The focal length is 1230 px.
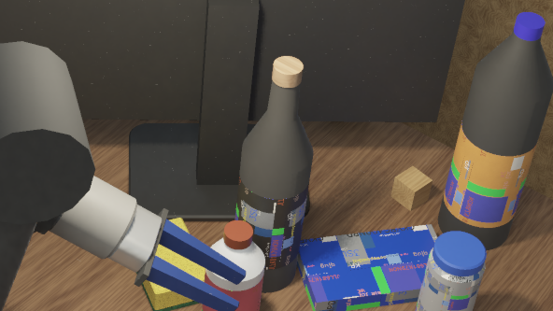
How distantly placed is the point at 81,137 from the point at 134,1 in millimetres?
419

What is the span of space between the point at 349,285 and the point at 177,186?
25.5 cm

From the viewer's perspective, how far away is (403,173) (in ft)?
5.005

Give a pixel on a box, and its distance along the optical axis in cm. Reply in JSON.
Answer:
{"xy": [365, 268], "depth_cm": 141.6}

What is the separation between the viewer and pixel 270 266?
1.376 m

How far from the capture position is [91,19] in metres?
1.360

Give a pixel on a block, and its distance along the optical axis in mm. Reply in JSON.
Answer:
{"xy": [411, 188], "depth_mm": 1507}

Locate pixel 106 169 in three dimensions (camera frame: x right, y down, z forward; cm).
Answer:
(-21.2, 1.7, 153.0)

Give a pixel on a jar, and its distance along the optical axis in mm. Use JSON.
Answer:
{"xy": [450, 284], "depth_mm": 1314}

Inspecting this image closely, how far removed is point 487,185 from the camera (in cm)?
141.4

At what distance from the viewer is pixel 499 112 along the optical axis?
1.343m

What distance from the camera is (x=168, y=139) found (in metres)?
1.566

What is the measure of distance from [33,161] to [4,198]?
0.141ft

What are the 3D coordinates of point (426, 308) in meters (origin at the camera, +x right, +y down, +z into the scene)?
(0.164, 0.168, 1.359)

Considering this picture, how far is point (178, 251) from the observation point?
47.88 inches

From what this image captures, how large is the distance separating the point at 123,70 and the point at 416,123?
0.769 m

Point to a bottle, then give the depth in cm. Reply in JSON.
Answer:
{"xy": [498, 135], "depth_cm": 136.3}

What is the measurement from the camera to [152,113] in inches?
57.52
